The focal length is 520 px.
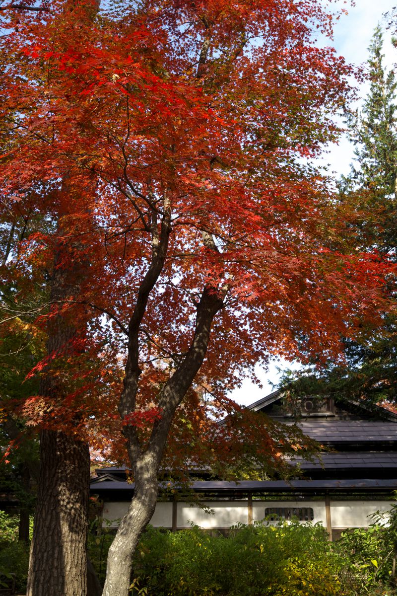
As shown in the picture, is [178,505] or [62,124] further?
[178,505]

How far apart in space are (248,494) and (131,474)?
114 inches

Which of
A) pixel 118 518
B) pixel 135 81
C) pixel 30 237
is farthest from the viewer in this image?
pixel 118 518

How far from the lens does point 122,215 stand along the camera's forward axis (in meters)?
9.46

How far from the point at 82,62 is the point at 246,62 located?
445 cm

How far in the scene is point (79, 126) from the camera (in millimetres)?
6578

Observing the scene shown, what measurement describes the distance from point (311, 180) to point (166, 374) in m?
4.42

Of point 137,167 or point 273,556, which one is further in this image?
point 273,556

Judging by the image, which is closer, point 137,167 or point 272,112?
point 137,167

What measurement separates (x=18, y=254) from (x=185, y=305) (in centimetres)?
344

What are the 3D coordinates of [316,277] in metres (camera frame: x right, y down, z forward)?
(1.78, -0.31, 7.86)

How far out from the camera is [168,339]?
973 centimetres

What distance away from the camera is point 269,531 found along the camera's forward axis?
9.53 m

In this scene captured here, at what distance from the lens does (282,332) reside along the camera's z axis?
408 inches

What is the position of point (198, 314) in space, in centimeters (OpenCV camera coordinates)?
(0, 27, 878)

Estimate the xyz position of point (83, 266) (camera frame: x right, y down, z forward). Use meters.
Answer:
(-2.16, -0.58, 9.82)

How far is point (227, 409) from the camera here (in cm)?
934

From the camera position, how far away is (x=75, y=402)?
8.34 meters

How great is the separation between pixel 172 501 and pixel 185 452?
3.44 meters

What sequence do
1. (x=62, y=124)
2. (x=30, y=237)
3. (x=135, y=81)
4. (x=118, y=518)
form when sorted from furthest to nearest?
1. (x=118, y=518)
2. (x=30, y=237)
3. (x=62, y=124)
4. (x=135, y=81)

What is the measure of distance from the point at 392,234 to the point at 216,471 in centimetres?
1033

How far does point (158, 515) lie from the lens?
11695 millimetres

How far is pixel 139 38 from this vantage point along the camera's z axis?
819 cm
